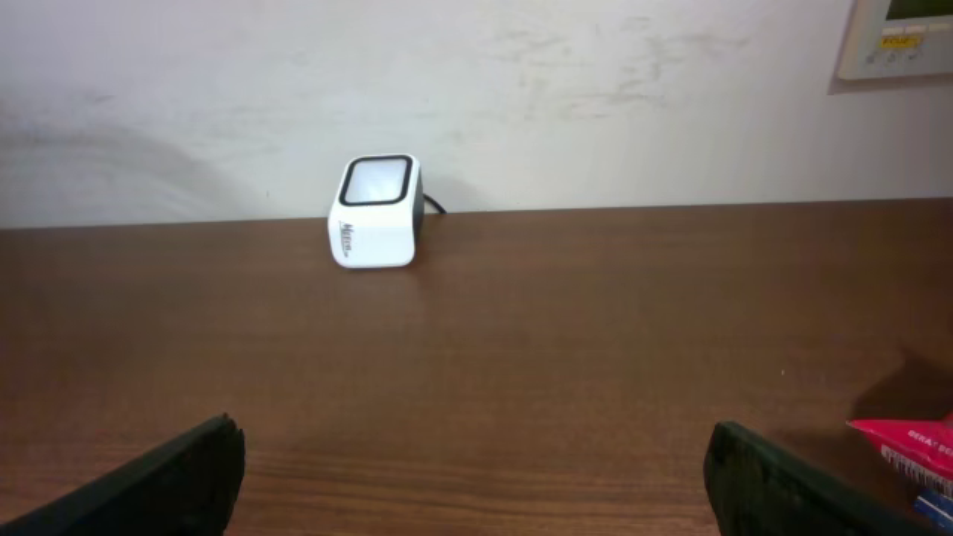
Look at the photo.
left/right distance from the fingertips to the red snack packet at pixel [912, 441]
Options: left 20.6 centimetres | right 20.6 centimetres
right 20.6 centimetres
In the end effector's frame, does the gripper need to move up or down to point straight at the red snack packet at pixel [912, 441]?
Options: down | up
down
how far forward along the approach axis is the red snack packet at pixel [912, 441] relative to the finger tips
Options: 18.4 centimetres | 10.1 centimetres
10.1 centimetres
